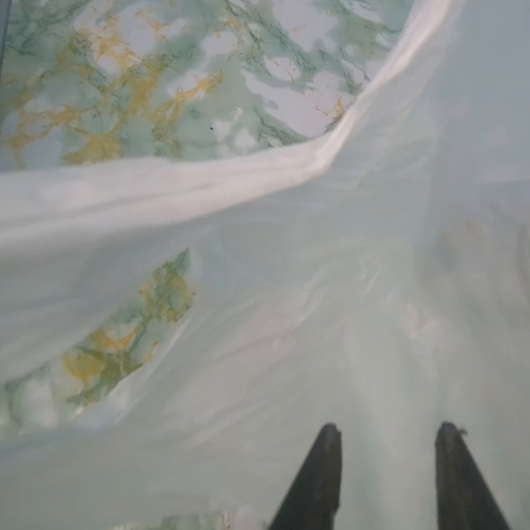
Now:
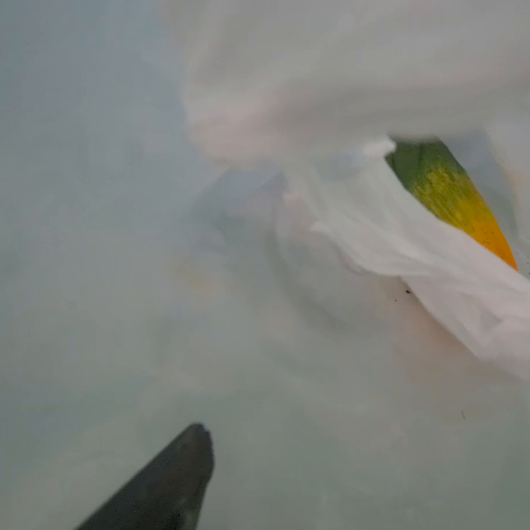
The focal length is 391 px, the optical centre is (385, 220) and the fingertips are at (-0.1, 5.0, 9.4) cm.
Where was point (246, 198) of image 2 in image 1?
[520, 203]
